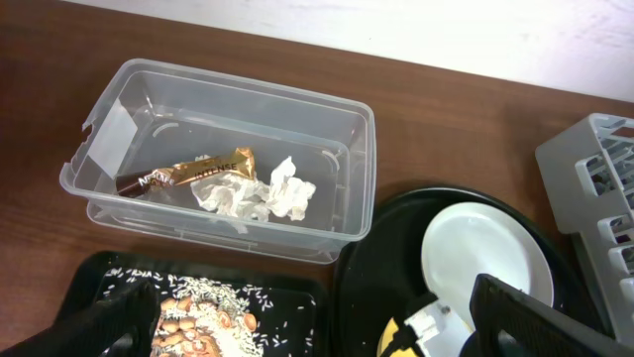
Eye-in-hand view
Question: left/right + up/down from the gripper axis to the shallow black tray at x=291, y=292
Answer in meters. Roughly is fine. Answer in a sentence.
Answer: The sideways and vertical offset from the gripper's axis to the shallow black tray at x=291, y=292 is 0.03 meters left and 0.23 meters down.

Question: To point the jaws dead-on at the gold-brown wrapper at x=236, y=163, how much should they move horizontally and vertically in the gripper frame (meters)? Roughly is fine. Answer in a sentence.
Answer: To line the gripper up with the gold-brown wrapper at x=236, y=163 in its own frame, it should move 0.10 meters left and 0.09 meters down.

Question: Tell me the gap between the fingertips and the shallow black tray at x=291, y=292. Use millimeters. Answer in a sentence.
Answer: The straight-line distance between the gripper tips and the shallow black tray at x=291, y=292 is 318 millimeters.

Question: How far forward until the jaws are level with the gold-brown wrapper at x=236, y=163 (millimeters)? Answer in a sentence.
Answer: Ignoring sideways offset, the gold-brown wrapper at x=236, y=163 is ahead of the fingertips along the approach axis by 301 millimeters.

